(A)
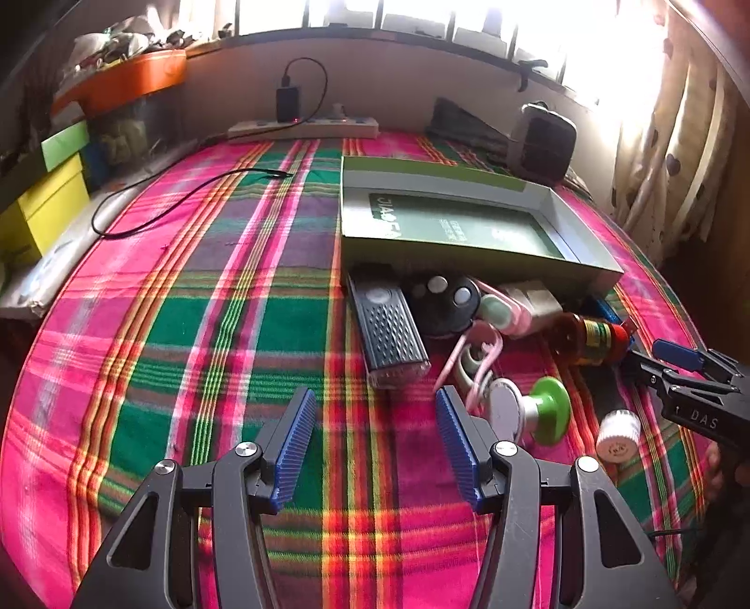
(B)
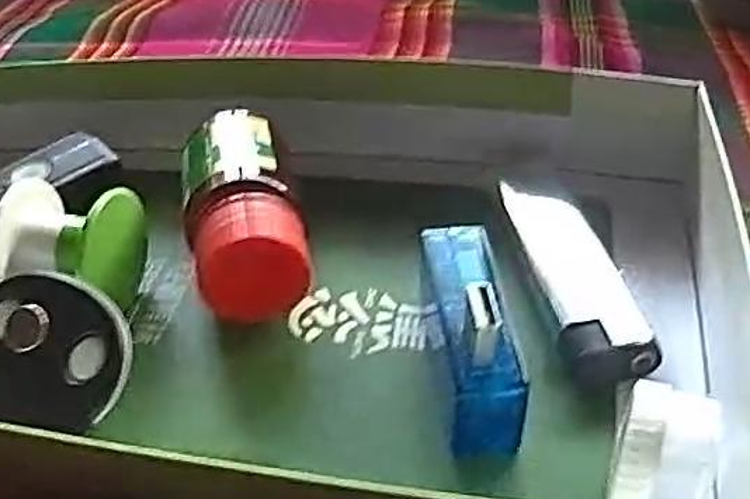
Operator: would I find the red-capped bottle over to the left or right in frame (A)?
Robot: Right
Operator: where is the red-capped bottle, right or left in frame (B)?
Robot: Left
